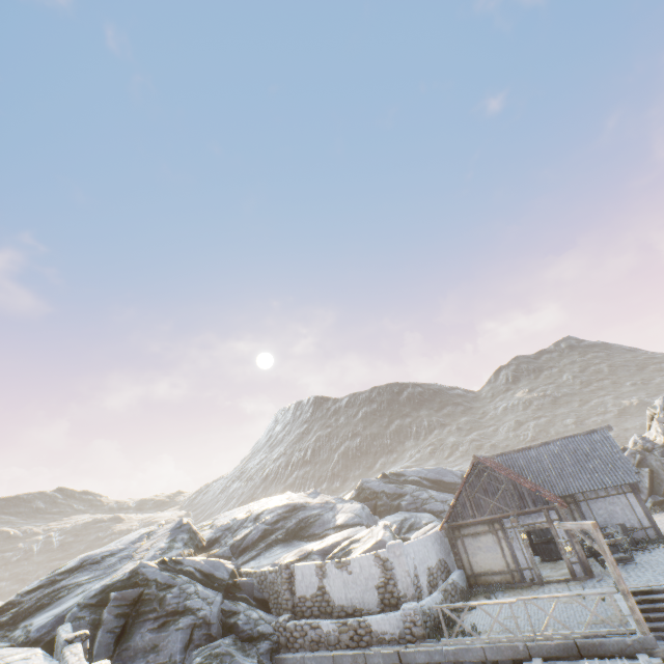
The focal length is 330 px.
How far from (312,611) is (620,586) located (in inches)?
488

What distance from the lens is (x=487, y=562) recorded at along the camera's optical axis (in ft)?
55.6

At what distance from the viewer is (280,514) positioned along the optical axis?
28281 mm

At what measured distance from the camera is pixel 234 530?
2723 cm

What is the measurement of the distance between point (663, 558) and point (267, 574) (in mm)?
19185

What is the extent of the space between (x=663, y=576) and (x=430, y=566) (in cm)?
923

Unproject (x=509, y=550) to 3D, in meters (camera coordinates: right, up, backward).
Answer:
(8.91, -10.94, -16.62)

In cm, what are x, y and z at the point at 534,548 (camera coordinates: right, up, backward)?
(1255, -1339, -2055)

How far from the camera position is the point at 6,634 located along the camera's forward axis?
58.6 feet

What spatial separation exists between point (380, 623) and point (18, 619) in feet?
69.3

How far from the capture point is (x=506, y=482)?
1738 centimetres

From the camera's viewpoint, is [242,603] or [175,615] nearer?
[175,615]

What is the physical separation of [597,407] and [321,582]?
298 feet

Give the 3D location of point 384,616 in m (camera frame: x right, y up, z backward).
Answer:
(2.11, -11.49, -13.40)

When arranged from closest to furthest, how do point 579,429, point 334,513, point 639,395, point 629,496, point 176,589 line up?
point 176,589
point 629,496
point 334,513
point 579,429
point 639,395

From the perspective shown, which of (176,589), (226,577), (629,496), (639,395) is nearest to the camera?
(176,589)

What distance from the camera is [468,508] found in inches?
701

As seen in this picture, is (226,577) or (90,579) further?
(90,579)

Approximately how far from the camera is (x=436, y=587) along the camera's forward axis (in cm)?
1561

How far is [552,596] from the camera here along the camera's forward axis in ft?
36.2

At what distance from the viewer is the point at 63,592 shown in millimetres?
19375

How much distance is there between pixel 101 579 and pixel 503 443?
79746 mm

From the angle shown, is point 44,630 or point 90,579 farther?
point 90,579
